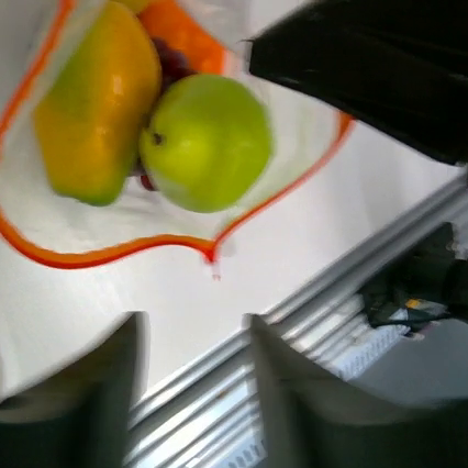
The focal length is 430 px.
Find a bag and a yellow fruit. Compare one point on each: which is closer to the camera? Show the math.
Bag: pixel (64, 233), depth: about 35.0 cm
Yellow fruit: pixel (90, 118), depth: about 22.2 cm
Compare the depths: 22.2 < 35.0
Closer: yellow fruit
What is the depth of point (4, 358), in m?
0.34
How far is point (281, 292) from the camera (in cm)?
48.6
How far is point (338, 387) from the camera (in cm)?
8.3
